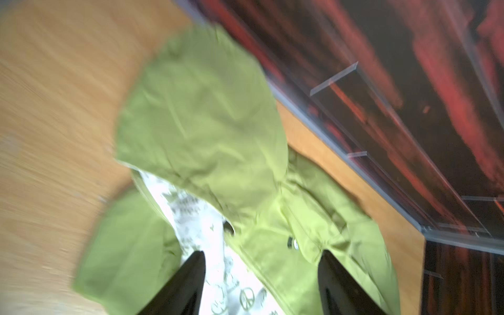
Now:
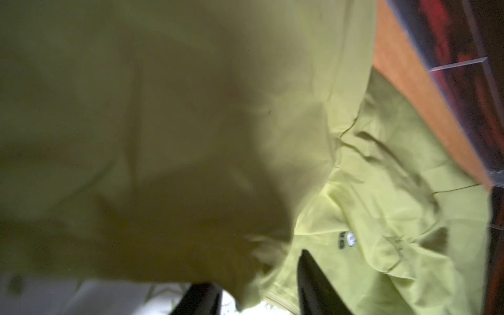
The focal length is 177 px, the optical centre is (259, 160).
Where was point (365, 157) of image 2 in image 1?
[292, 192]
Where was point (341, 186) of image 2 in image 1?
[284, 206]
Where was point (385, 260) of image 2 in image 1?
[312, 254]
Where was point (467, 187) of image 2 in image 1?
[365, 221]
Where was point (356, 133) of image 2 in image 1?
[287, 181]
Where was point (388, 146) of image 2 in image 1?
[311, 191]
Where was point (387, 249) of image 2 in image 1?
[313, 247]
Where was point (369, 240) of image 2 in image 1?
[301, 239]
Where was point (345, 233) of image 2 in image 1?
[292, 239]
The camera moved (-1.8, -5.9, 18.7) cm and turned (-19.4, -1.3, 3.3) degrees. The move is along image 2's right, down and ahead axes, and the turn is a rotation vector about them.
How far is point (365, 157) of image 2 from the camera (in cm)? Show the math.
In image 1: (292, 192)
Lens distortion: small
Corrected for the turn = (292, 192) rotated by (19.4, 1.3, -3.3) degrees = (296, 129)
Disparity in x = 296 - 365 = -69 px
Pixels from centre = 296 - 259 = 37 px
Depth = (focal length × move right - pixels from centre × move ahead) / disparity = (177 × (-1.8) - 37 × 18.7) / (-69) = (-318.6 - 691.9) / (-69) = -1010.5 / (-69) = 14.6 cm
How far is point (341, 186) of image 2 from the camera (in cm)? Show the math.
In image 1: (284, 206)
Lens distortion: small
Corrected for the turn = (284, 206) rotated by (19.4, 1.3, -3.3) degrees = (288, 144)
Disparity in x = 288 - 341 = -53 px
Pixels from centre = 288 - 259 = 29 px
Depth = (focal length × move right - pixels from centre × move ahead) / disparity = (177 × (-1.8) - 29 × 18.7) / (-53) = (-318.6 - 542.3) / (-53) = -860.9 / (-53) = 16.2 cm
